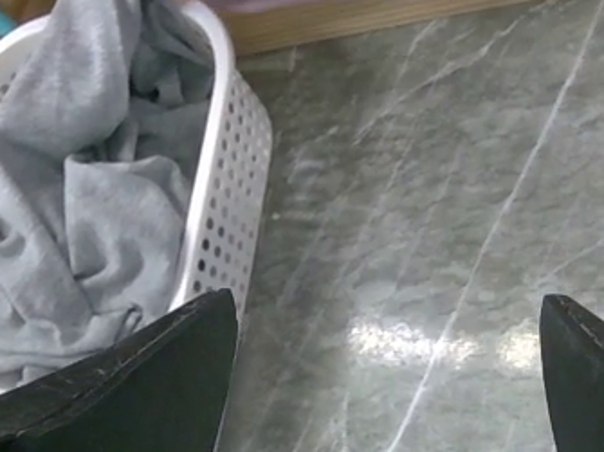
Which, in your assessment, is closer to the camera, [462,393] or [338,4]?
[462,393]

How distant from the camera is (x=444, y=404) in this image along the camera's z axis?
0.362 meters

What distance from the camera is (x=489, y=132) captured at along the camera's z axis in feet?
1.306

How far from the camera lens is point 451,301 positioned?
37.8 centimetres

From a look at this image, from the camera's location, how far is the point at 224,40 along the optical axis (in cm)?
40.6

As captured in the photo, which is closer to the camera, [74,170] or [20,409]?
[20,409]

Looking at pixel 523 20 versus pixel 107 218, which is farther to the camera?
pixel 523 20

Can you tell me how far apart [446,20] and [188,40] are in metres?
0.160

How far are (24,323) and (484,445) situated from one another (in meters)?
0.242

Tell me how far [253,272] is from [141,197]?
101 mm

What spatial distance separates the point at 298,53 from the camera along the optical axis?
0.495 meters

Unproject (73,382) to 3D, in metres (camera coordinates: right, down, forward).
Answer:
(-0.030, 0.021, 0.101)

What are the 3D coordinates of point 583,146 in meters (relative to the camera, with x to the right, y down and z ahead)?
(0.152, -0.043, 0.365)

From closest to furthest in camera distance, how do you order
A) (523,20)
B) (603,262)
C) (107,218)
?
(603,262)
(107,218)
(523,20)

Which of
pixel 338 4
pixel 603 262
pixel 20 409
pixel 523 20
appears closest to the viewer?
pixel 20 409

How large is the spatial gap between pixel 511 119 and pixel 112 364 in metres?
0.332

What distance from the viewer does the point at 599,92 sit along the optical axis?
37.1 centimetres

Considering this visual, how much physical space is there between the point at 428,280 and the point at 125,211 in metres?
0.163

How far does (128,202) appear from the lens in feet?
1.240

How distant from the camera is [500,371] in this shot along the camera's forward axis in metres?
0.352

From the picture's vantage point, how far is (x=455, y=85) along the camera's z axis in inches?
16.57

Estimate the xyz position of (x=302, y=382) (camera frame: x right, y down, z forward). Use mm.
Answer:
(1, 90, 411)

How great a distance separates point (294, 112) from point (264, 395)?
185 mm
